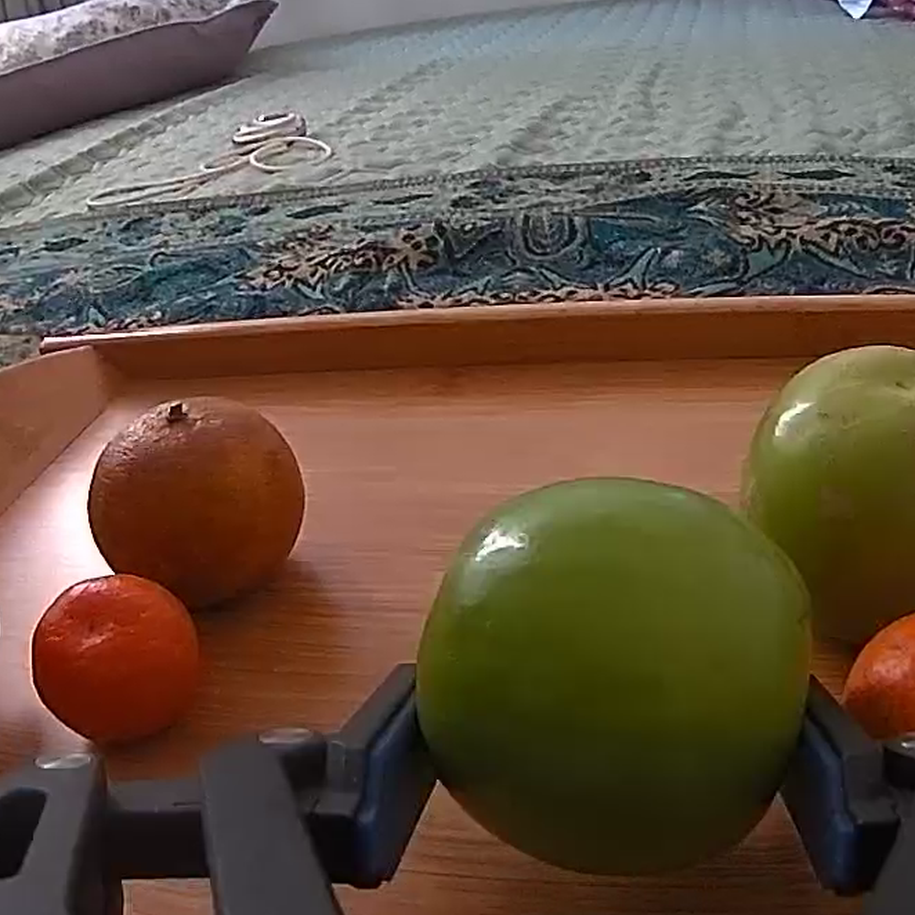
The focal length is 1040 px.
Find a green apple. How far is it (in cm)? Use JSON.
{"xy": [615, 646], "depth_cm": 11.0}
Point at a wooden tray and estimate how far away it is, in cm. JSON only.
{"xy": [415, 422], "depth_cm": 30.6}
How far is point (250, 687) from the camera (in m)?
0.21
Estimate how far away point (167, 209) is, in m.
0.60
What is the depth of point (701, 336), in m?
0.32
